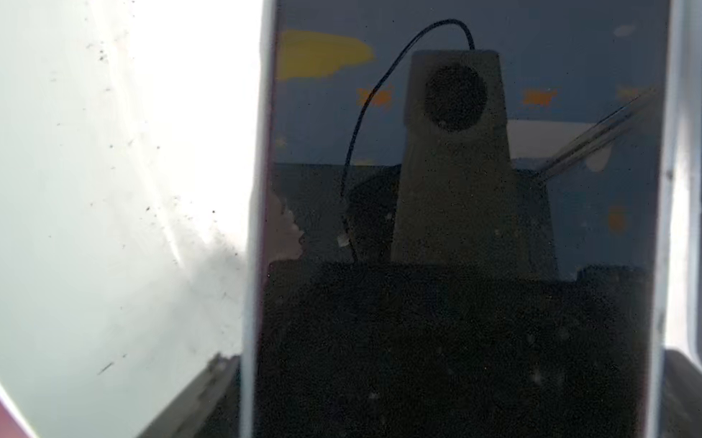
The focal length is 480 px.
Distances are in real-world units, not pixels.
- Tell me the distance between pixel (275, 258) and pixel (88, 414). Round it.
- roughly 6 inches
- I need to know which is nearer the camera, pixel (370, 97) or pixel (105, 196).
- pixel (370, 97)
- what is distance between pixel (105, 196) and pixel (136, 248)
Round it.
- roughly 1 inch
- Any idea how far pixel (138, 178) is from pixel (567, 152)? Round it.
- roughly 7 inches
